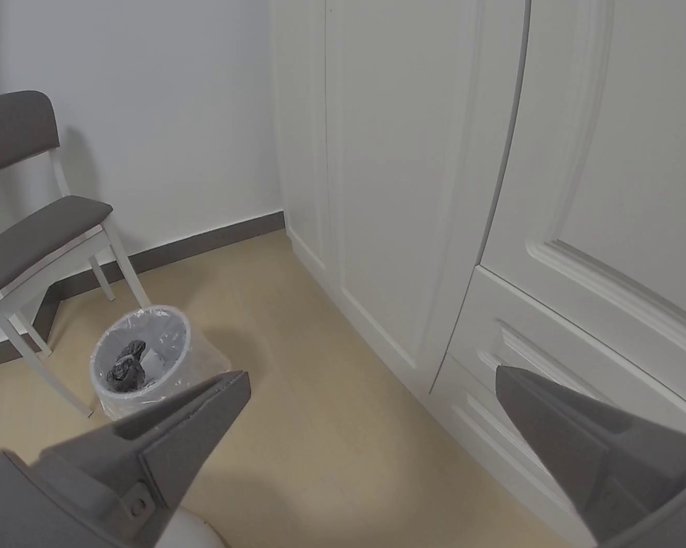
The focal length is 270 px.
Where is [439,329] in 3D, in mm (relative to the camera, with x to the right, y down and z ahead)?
(155, 93, 419)

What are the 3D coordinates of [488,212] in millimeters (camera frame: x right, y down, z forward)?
(160, -66, 262)

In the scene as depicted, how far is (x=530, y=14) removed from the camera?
12.9 centimetres

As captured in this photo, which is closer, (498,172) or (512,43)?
(512,43)

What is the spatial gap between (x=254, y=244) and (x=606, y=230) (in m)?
1.204

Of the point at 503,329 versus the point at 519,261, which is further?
the point at 503,329

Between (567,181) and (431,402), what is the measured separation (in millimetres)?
515

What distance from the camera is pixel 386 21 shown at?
26.4 cm

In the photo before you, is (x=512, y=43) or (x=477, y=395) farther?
(x=477, y=395)

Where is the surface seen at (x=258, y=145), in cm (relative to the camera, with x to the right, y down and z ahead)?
(-35.6, -51.4, 100.1)

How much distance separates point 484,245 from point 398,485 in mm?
508

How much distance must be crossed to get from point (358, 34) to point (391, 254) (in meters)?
0.374

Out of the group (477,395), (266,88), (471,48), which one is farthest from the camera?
(266,88)

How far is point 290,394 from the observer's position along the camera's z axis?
650 millimetres

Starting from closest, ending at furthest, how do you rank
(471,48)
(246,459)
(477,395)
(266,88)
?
(471,48) < (477,395) < (246,459) < (266,88)

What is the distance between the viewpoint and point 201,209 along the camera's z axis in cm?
102.8

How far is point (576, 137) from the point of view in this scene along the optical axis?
0.153 meters

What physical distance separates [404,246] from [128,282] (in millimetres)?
717

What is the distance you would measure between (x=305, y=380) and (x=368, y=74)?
68.6 centimetres

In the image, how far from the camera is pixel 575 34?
0.110 m

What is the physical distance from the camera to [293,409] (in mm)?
618

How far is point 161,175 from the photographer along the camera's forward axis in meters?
0.871

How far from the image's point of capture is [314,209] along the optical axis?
71.7 centimetres
